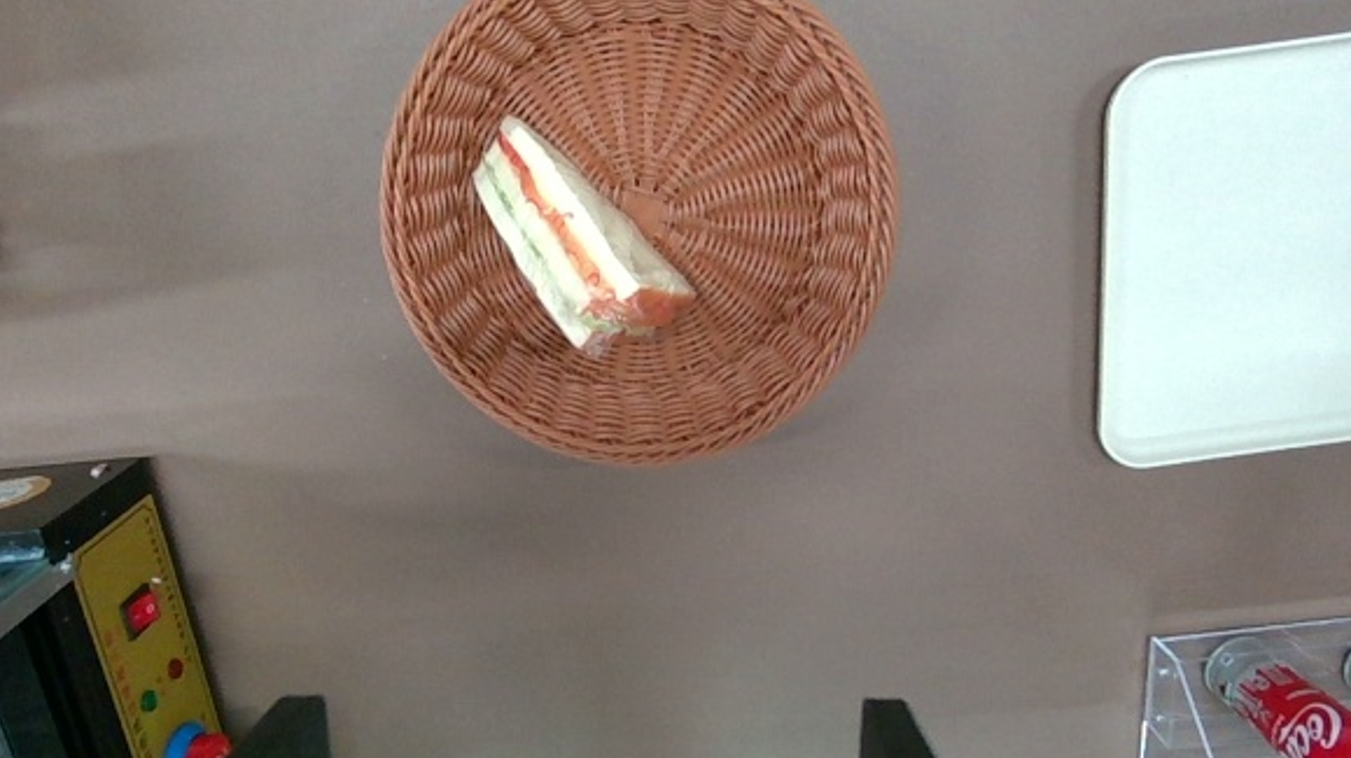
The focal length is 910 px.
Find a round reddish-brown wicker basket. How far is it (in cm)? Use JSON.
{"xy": [759, 157], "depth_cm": 54.4}
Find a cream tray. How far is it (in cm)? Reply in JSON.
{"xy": [1270, 248], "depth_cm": 58.1}
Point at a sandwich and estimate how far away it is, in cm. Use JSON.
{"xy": [575, 234], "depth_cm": 47.3}
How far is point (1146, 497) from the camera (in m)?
0.639
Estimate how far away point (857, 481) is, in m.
0.629
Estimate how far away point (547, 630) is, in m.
0.662
